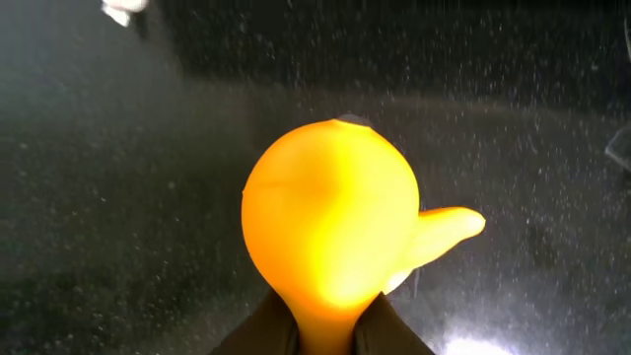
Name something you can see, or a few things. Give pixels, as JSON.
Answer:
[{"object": "orange toy", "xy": [330, 222]}]

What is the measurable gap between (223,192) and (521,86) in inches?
8.68

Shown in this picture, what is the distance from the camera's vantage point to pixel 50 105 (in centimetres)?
26.4

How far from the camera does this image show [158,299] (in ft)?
0.70

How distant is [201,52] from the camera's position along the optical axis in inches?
10.20

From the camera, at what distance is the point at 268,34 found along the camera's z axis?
0.26 metres

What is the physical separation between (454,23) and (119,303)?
1.023 ft

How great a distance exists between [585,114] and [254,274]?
0.795ft

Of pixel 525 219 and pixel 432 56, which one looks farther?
pixel 432 56

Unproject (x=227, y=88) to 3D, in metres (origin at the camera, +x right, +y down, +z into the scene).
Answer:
(-0.063, -0.070, 0.248)

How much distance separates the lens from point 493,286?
0.19 m

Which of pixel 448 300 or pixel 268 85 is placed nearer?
pixel 448 300

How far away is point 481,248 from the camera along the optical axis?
197 mm

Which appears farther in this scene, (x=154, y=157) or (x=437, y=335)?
(x=154, y=157)

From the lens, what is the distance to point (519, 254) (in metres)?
0.19

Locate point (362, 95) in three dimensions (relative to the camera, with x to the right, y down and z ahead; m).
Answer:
(0.039, -0.061, 0.233)

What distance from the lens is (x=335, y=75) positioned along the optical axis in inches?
9.42

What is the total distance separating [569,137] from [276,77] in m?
0.20
